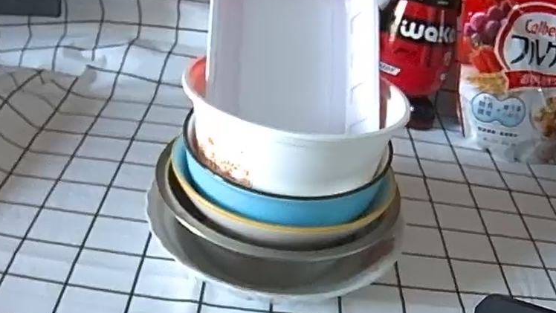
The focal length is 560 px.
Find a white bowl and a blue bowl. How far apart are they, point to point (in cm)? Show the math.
White bowl: at (261, 158), depth ≈ 31.1 cm
Blue bowl: at (294, 212), depth ≈ 32.3 cm
Gap in the image plane ≈ 3.5 cm
Depth gap = 32.3 - 31.1 = 1.2 cm
Straight-line distance = √(gap in the image plane² + depth gap²) = √(3.5² + 1.2²) = 3.7 cm
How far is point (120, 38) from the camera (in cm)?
60.0
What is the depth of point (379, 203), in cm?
35.1
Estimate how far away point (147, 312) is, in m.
0.341
